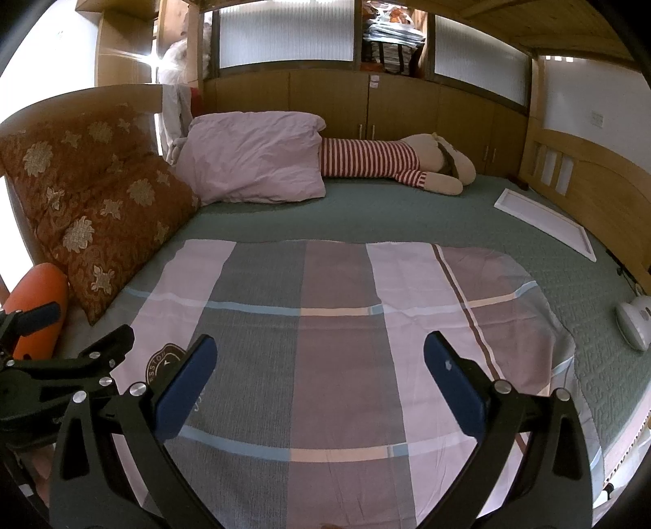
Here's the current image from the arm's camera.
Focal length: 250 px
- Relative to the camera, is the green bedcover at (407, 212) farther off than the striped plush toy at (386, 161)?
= nope
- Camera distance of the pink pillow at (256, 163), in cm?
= 68.2
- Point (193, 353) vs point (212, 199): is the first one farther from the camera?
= nope
